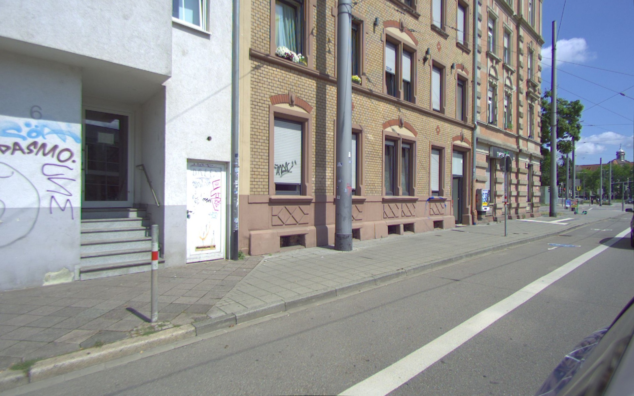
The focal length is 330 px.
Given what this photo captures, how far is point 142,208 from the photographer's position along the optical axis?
23.8 ft

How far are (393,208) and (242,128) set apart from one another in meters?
6.12

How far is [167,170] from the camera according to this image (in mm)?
6397

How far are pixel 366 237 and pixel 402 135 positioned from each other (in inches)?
151

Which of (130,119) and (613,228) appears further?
(613,228)

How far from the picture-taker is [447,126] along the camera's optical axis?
13.8 metres

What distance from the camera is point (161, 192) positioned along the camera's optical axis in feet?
21.5

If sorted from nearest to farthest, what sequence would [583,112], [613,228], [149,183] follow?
1. [149,183]
2. [613,228]
3. [583,112]

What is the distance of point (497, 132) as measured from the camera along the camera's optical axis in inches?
684

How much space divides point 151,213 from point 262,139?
2906 millimetres

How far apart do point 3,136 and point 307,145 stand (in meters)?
5.93

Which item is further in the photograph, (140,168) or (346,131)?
(346,131)

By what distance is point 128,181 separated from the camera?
7614 millimetres

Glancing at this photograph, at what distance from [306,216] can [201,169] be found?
3.00m

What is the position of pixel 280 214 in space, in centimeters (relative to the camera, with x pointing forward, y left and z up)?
(814, 80, -47)

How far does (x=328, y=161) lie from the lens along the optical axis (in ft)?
30.3

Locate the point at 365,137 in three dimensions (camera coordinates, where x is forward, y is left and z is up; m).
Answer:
(10.24, -1.65, 1.72)

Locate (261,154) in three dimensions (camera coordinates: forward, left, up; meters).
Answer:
(7.78, 1.23, 0.90)

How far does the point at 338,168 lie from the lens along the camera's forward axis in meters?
8.42

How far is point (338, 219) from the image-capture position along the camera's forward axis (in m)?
8.38

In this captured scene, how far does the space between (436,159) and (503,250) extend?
520cm

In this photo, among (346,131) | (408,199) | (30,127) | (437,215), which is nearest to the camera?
(30,127)

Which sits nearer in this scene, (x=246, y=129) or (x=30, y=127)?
(x=30, y=127)
